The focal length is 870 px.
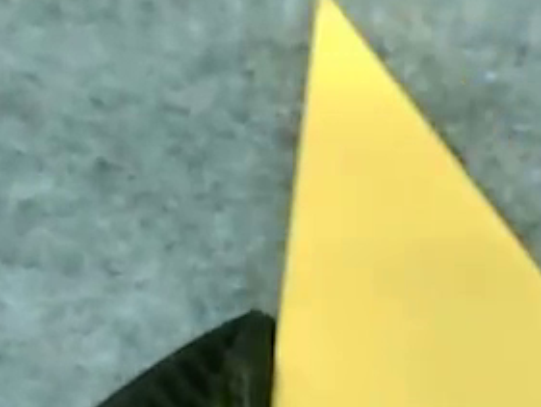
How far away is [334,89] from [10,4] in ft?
0.13

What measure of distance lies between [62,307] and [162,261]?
1.6cm

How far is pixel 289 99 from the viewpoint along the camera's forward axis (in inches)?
4.14

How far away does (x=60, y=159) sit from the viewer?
111 mm

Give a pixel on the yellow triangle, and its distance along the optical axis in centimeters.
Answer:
[418, 330], 10.6 centimeters

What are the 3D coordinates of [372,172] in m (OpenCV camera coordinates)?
(0.012, -0.004, 0.102)

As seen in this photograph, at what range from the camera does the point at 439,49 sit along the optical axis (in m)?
0.10

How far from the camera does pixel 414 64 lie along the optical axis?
4.01 inches

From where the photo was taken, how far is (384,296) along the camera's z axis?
10.6 cm

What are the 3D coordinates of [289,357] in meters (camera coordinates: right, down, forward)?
(0.002, 0.019, 0.110)

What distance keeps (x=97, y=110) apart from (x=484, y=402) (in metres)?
0.06

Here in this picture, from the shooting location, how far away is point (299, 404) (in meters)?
0.11

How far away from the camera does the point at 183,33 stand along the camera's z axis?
10.4 cm

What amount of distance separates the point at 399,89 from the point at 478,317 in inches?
1.16

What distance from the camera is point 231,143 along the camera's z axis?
0.11m
